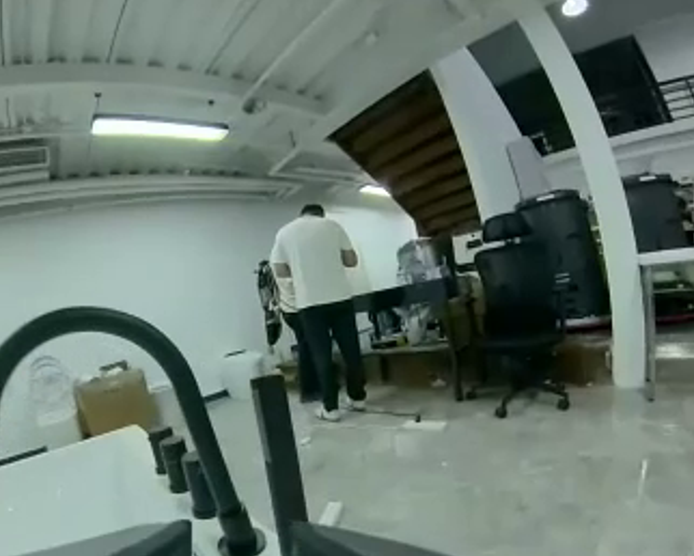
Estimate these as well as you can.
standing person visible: yes
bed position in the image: not in this picture
